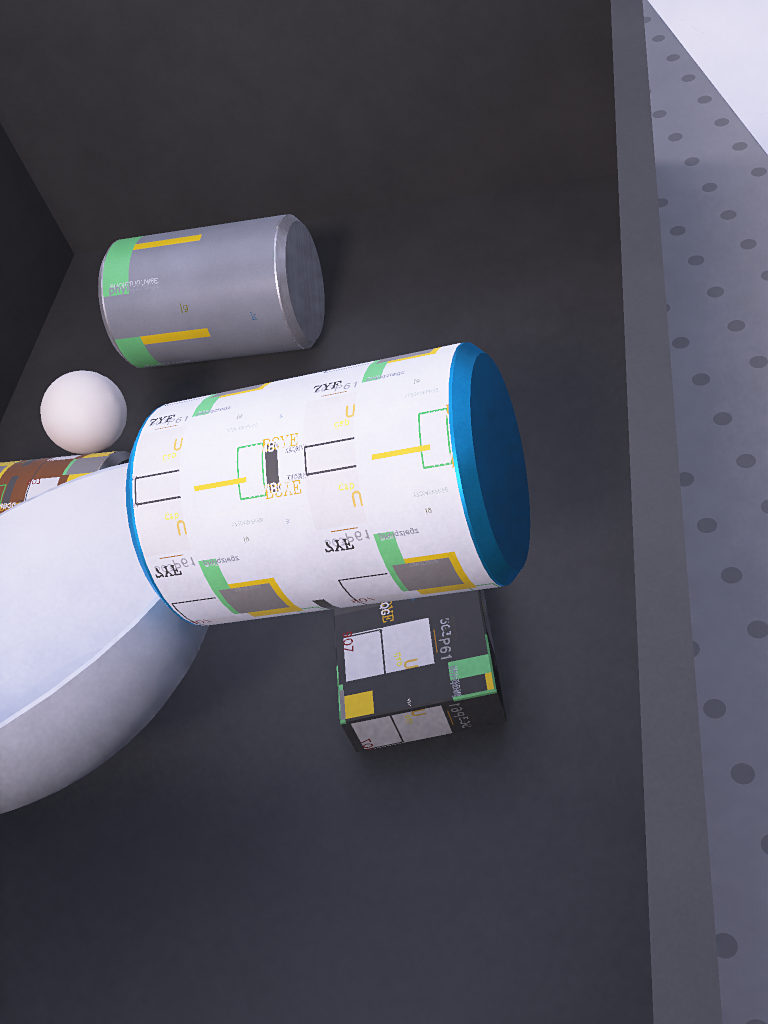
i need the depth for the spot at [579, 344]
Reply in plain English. 59.1 centimeters from the camera.
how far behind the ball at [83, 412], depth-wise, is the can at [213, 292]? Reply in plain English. My estimate is 8.3 centimeters.
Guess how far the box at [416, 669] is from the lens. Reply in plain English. It's roughly 45.6 centimeters from the lens.
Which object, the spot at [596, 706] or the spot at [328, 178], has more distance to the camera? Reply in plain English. The more distant is the spot at [328, 178].
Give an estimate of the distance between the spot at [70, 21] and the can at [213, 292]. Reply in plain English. That's roughly 18.9 centimeters.
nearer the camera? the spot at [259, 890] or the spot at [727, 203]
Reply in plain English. The spot at [259, 890] is closest.
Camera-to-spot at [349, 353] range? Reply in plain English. 63.3 centimeters or so.
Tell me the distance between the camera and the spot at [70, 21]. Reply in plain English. 63.9 centimeters.
